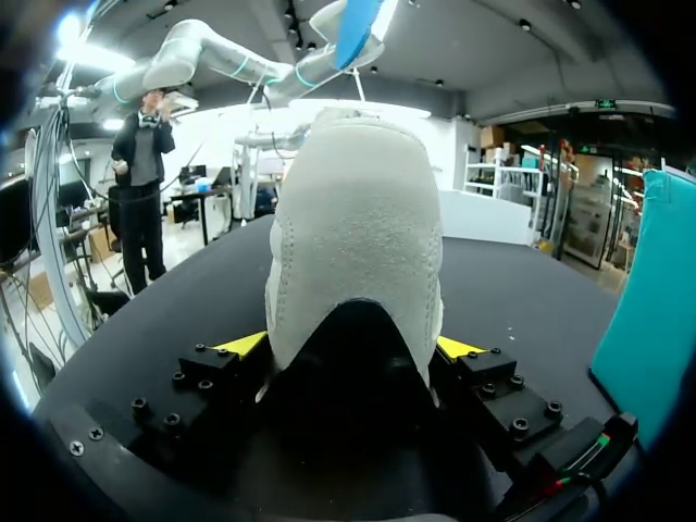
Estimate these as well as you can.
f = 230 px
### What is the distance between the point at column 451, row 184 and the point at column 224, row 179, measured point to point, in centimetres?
452.3 cm

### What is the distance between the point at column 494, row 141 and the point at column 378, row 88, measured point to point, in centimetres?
262.6 cm

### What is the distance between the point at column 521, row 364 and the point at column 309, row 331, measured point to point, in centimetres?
14.9 cm

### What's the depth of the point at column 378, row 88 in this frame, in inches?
152.8 in

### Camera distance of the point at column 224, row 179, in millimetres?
1993 mm

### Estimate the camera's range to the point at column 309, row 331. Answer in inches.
3.1 in

